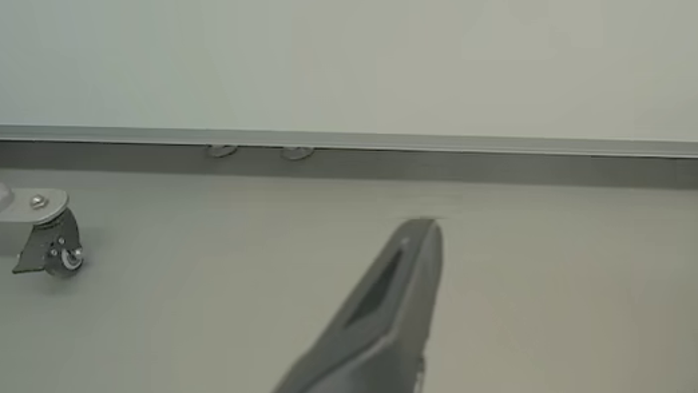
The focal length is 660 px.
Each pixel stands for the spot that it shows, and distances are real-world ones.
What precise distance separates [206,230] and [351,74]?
9.31 inches

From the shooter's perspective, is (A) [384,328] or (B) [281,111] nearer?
(A) [384,328]

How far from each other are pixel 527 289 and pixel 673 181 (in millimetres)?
215

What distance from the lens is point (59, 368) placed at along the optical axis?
663 mm

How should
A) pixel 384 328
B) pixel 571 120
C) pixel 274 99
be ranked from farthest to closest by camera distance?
pixel 274 99, pixel 571 120, pixel 384 328

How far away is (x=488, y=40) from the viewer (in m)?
0.578

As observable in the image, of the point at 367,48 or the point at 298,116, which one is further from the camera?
the point at 298,116

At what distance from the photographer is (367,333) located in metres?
0.087

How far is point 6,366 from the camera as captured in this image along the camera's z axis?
679 mm

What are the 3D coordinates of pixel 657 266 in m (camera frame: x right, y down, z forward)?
(0.285, 0.068, 0.574)

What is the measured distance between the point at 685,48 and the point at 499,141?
8.02 inches

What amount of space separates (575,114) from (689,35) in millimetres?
131

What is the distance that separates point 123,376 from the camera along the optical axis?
0.639m

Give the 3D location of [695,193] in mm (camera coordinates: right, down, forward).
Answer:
(358, -3, 628)

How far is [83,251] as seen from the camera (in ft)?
2.542

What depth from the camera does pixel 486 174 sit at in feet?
2.390

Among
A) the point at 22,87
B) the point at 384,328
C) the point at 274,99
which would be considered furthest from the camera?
the point at 22,87

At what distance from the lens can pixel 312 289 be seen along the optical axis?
2.170 ft

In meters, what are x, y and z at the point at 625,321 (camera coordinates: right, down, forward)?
(0.237, 0.112, 0.540)

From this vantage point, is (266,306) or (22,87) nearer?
(266,306)

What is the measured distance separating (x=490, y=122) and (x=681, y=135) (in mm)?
188

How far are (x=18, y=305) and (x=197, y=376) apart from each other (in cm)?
22.3

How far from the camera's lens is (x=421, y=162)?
76.8 centimetres
